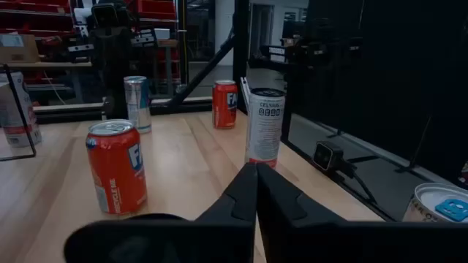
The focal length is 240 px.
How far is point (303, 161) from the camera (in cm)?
49.6
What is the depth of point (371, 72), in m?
2.060
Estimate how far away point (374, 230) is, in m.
0.035
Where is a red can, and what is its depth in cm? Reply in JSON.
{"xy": [224, 88], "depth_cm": 59.7}
